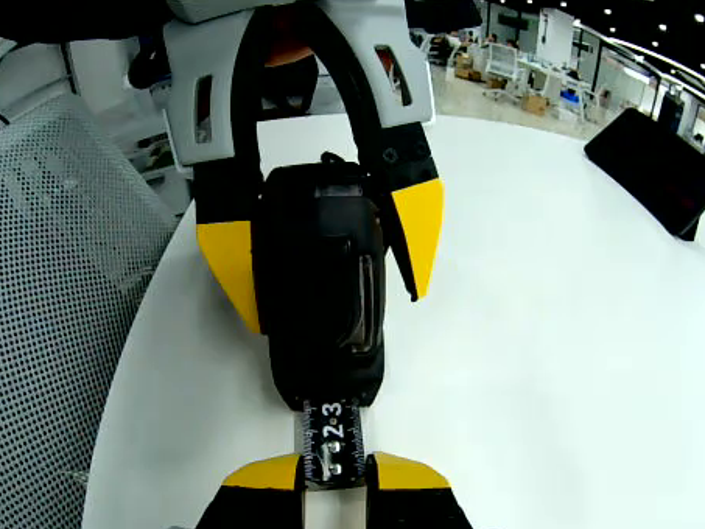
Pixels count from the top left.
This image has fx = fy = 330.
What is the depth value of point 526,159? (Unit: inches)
14.5in
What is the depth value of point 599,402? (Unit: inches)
5.2in
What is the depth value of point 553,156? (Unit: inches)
15.6in
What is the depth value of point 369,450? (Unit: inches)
4.8in
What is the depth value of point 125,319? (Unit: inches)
7.6in
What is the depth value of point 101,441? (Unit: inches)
4.4in
